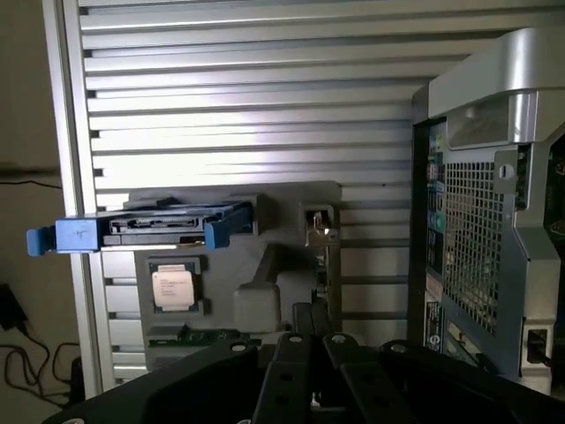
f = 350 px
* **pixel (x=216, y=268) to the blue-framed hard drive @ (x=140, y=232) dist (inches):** 6.5
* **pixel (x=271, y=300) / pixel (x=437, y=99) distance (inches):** 7.7
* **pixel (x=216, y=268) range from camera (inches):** 14.4
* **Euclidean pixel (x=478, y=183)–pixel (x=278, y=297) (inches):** 6.2
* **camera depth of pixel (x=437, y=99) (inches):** 10.5
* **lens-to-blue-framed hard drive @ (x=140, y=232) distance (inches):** 8.2
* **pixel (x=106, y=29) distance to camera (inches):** 13.7
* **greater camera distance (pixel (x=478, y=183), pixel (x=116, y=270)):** pixel (x=116, y=270)
